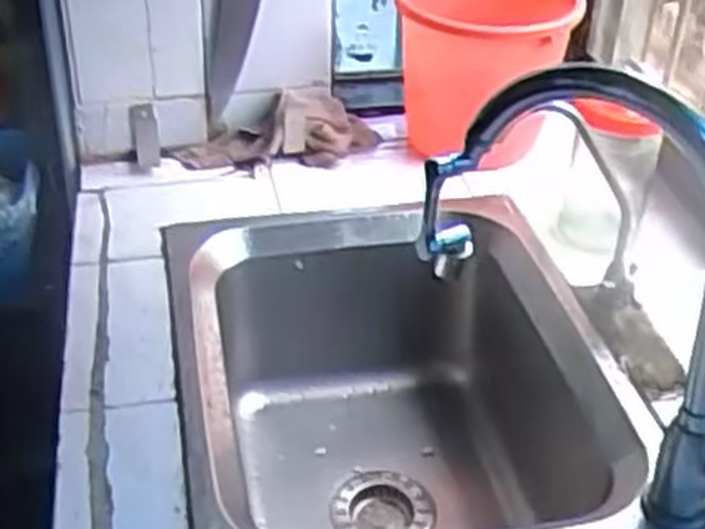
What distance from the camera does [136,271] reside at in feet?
3.38

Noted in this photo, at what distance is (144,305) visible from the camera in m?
0.99

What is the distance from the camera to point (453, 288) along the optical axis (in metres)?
1.12

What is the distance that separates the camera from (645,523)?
783mm

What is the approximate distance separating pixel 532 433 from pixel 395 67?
50.5 cm

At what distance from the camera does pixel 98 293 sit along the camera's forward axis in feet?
3.33

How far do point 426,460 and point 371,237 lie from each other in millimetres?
248

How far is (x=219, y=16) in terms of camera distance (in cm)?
113.1

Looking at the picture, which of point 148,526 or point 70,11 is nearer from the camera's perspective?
point 148,526

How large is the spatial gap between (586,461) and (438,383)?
182 millimetres

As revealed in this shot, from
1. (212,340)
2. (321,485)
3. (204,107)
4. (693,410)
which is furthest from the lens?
(204,107)

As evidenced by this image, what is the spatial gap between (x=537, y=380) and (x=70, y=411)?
518 millimetres

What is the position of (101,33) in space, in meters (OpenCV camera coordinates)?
(-0.280, -0.258, 1.117)

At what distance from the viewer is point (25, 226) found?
1171 mm

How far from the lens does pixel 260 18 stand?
118.0 cm

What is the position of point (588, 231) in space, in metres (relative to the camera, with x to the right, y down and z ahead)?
(0.251, -0.036, 1.091)

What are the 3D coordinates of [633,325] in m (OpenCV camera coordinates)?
(0.260, 0.057, 0.958)

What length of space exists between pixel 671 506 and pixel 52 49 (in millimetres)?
807

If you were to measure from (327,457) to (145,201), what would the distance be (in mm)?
349

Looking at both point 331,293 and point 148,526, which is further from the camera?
point 331,293

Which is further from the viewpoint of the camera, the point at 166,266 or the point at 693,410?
the point at 166,266

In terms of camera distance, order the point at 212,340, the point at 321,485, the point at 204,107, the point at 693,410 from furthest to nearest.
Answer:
the point at 204,107, the point at 321,485, the point at 212,340, the point at 693,410

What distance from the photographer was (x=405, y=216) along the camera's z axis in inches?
43.15
